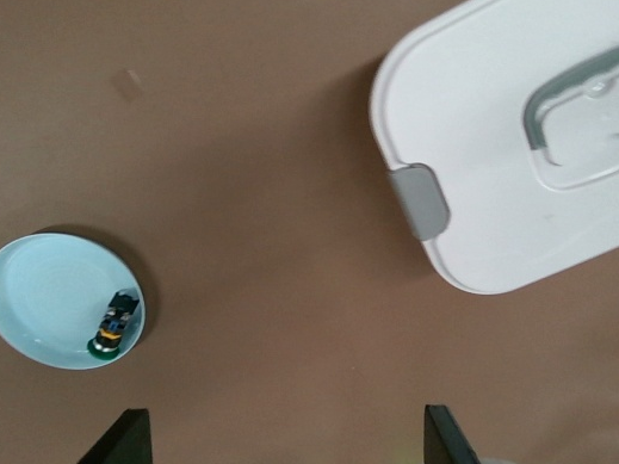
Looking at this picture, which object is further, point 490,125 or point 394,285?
point 394,285

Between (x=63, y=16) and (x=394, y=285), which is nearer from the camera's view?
(x=63, y=16)

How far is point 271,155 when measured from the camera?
50.8 centimetres

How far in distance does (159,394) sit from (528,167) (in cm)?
53.1

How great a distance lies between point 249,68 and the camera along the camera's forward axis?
0.475 metres

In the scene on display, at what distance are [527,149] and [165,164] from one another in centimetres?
36.1

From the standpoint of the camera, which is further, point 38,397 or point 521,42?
point 38,397

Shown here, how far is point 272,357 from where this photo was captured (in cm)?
60.4

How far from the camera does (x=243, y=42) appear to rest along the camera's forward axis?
0.465 metres

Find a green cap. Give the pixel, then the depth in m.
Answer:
[103,353], 0.559 m

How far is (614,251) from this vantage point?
1.833ft

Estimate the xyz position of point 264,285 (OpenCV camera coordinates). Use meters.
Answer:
(-0.055, 0.066, 0.565)

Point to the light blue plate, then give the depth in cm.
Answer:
(42, 288), 55.8 cm

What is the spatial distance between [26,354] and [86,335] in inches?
2.87

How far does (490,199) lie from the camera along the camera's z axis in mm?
366

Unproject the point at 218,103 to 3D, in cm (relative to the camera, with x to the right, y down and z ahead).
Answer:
(-9.4, -13.4, 48.6)

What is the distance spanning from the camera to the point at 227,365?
0.607 m

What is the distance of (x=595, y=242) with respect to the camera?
0.382 meters

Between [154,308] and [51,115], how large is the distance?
246 mm
